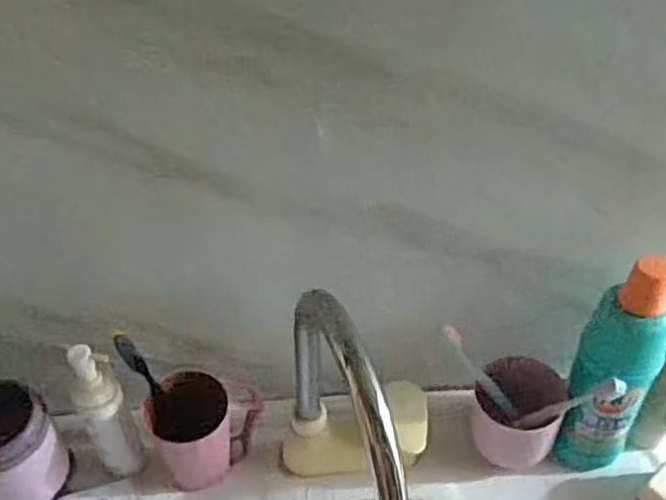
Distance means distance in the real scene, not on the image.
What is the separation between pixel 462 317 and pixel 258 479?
0.265 meters

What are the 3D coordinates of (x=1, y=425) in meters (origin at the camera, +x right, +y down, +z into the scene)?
(-0.283, 0.150, 0.630)

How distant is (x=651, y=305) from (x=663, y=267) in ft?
0.104

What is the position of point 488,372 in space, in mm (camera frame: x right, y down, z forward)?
(149, 117, 691)

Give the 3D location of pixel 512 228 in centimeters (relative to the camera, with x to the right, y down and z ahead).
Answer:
(15.2, -1.8, 62.0)

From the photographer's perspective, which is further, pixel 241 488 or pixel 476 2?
pixel 241 488

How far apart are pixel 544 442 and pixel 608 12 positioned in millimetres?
390

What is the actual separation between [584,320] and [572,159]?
16.7 cm

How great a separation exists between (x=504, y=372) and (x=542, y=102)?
0.265m

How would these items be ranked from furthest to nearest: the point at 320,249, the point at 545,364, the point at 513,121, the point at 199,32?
the point at 545,364 > the point at 320,249 > the point at 513,121 > the point at 199,32

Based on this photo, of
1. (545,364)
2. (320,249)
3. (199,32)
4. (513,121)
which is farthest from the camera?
(545,364)

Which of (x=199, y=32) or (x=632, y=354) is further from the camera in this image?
(x=632, y=354)

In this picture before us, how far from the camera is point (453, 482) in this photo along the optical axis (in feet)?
2.364

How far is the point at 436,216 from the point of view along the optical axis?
61.2 cm

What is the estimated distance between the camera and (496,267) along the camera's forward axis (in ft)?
2.106

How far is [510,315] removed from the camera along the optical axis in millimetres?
665

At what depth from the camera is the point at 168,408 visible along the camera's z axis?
668 mm

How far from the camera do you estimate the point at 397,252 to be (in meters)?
0.629

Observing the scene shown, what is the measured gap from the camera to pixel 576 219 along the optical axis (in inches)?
24.17

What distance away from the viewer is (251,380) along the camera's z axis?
2.221 feet

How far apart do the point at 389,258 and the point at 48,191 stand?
0.931 ft

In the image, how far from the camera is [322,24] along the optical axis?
52.9 centimetres
